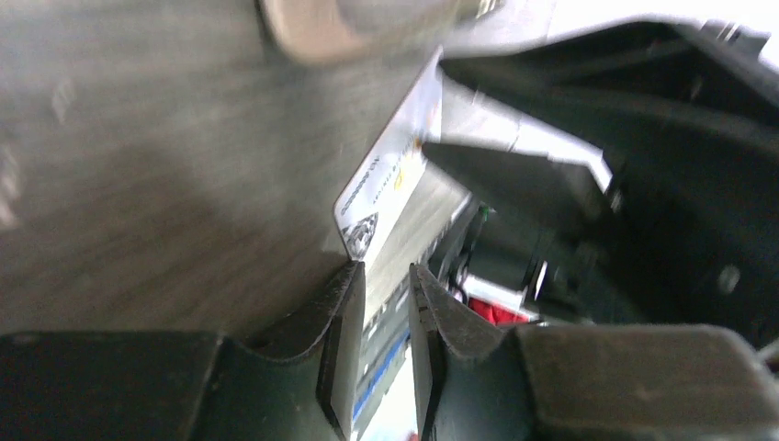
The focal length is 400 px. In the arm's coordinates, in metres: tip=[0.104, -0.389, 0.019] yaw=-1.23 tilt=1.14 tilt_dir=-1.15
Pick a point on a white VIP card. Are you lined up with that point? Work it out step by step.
White VIP card: at (371, 201)
Spot straight below the gripper: (355, 260)
Gap right in the picture ≈ 0.015 m
Gap up in the picture ≈ 0.018 m
Picture right, in the arm's axes = (cos(yaw), sin(yaw)) = (cos(-1.23), sin(-1.23)) = (0.334, -0.942)
Picture up, in the arm's axes = (-sin(yaw), cos(yaw)) = (0.942, 0.334)
Move = gap right × picture right + gap up × picture up = 0.015 × (0.334, -0.942) + 0.018 × (0.942, 0.334) = (0.022, -0.008) m
New position = tip + move = (0.104, -0.389) + (0.022, -0.008) = (0.126, -0.397) m
Distance to move = √(0.022² + (-0.008)²) = 0.023 m
Lined up (within 0.02 m)? 0.023 ≥ 0.02, so no
